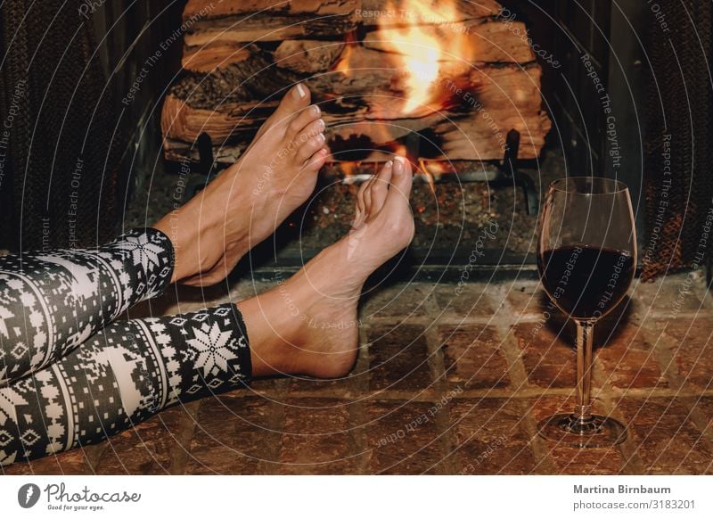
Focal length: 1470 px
Hey, how wide's the wine glass @ [585, 284]?

69 millimeters, roughly.

How long is the wine glass @ [585, 284] from one end to the other?

214 millimeters end to end.

Longest side of the wine glass stem @ [584, 370] — how long?

About 84 millimeters.

Tell me the distance between the camera and the wine glass @ [585, 284].

I'd say 1157 millimeters.

